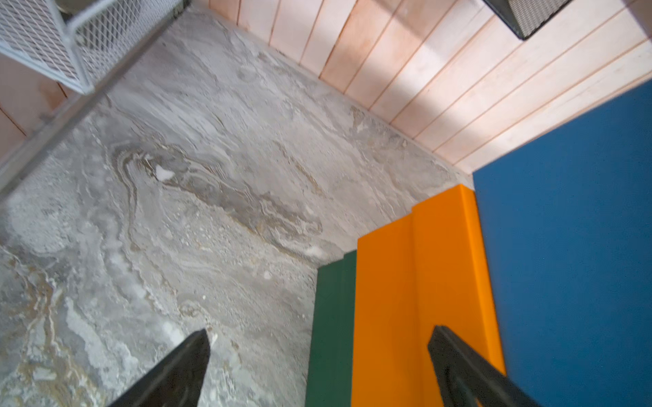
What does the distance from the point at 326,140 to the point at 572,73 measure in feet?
1.513

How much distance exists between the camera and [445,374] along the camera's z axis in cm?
8.5

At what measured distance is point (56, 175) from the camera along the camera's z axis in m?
0.241

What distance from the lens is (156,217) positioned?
0.268 meters

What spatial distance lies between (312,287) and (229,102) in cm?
29.9

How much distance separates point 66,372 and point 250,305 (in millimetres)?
161

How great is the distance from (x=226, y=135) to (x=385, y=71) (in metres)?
0.341

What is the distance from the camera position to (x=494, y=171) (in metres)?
0.145

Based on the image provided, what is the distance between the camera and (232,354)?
25.4 cm

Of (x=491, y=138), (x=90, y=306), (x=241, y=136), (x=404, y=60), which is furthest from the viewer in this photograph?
(x=491, y=138)

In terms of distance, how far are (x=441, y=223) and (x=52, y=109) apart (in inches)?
16.88

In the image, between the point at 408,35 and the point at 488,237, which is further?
the point at 408,35

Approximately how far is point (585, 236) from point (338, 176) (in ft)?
1.080

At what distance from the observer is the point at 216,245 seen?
0.286 metres

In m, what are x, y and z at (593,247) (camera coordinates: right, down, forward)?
(0.113, 0.017, 0.099)

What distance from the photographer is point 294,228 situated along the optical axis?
34.1 centimetres

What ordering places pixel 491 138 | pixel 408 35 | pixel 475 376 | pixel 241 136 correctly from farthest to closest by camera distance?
pixel 491 138
pixel 408 35
pixel 241 136
pixel 475 376

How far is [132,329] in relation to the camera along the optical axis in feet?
0.737

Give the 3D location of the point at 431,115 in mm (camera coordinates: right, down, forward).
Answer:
(244, -190, 541)

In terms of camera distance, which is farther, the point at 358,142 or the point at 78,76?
the point at 358,142

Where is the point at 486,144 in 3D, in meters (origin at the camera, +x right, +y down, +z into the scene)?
(0.397, -0.137, 0.584)

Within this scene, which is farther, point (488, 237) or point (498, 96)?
point (498, 96)

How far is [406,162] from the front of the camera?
1.687ft
